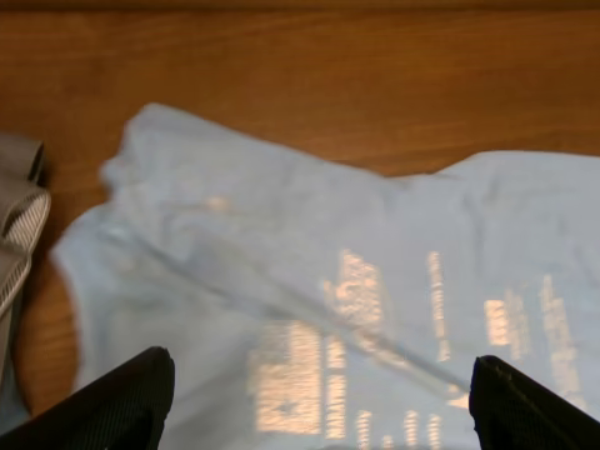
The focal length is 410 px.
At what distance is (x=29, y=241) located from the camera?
26.8 cm

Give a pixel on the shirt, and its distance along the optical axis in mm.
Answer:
(425, 288), 365 mm

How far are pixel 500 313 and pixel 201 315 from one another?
27.1 centimetres

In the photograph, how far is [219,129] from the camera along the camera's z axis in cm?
36.8

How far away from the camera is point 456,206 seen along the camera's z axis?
0.388m

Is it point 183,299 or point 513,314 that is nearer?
point 183,299

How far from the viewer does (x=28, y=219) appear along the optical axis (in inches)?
10.66

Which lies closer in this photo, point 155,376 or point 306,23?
point 155,376

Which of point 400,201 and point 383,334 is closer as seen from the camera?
point 383,334

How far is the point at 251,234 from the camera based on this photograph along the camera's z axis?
1.155ft

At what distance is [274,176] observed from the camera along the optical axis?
0.367m

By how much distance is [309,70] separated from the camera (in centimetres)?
39.5

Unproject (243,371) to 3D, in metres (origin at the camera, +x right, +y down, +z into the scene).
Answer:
(-0.045, 0.117, 0.327)

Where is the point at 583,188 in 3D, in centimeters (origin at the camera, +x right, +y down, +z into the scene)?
(30.5, -4.0, 41.6)

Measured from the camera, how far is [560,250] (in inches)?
15.56

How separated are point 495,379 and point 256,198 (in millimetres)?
295

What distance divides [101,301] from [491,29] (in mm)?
479

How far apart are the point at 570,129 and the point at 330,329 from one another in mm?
348
